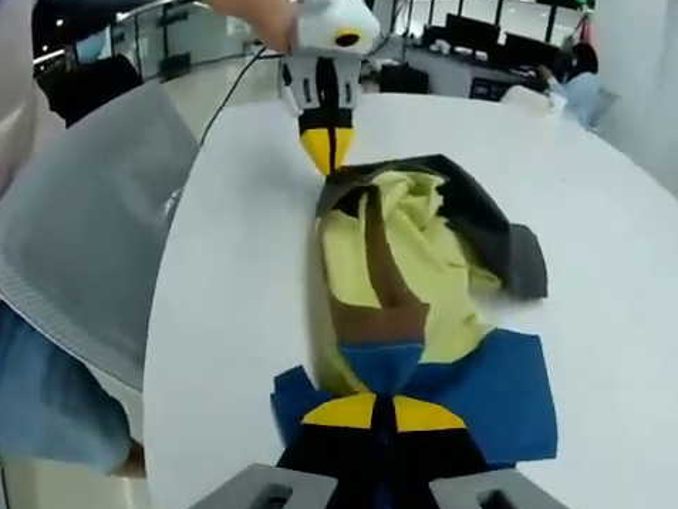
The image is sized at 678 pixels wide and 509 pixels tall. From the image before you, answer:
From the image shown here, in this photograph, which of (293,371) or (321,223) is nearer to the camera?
(293,371)

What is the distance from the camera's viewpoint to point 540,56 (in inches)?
86.44

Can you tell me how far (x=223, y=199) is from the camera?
1.117ft

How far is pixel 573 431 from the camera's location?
0.14 m

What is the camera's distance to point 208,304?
0.23 m

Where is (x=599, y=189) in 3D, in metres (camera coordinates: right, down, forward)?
(0.478, -0.125, 0.398)

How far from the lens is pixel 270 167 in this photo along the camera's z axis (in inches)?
15.62

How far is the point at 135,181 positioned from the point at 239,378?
28.3cm

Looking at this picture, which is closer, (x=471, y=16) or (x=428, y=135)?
(x=428, y=135)

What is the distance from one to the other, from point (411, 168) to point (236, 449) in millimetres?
282

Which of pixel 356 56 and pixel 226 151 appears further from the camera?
pixel 226 151

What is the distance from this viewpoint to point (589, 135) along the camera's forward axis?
2.258ft

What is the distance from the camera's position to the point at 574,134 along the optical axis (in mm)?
656

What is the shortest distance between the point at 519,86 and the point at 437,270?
2181 mm

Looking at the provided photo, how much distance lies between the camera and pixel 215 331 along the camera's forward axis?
21.2cm

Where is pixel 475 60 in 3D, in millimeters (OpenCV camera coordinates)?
(1113, -1691, 2006)

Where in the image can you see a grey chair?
(84,243)

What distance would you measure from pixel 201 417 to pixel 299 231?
192 mm
